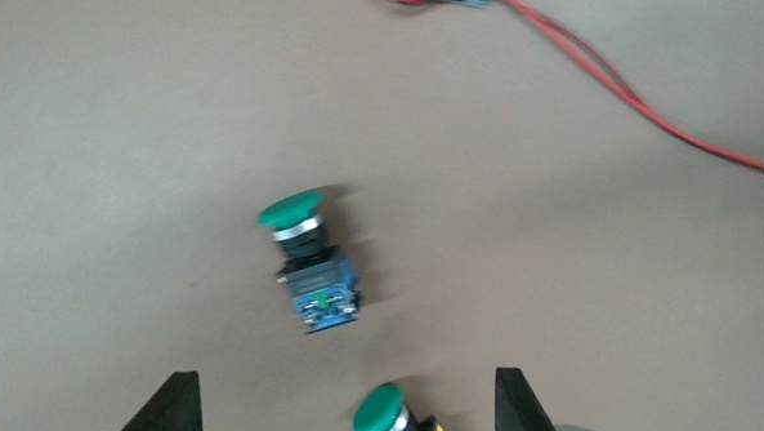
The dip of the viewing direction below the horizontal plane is 75 deg.
